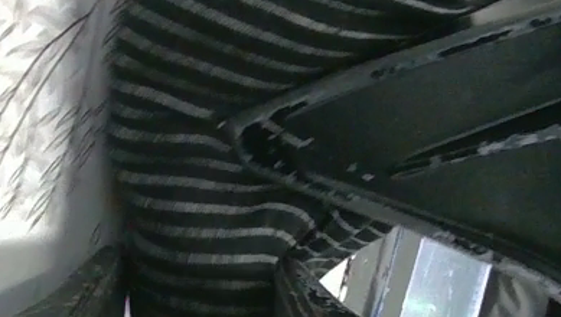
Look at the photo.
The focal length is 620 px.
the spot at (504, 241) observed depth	13.5cm
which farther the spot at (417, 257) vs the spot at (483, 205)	The spot at (417, 257)
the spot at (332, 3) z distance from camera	12.3cm
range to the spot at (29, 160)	11.9cm
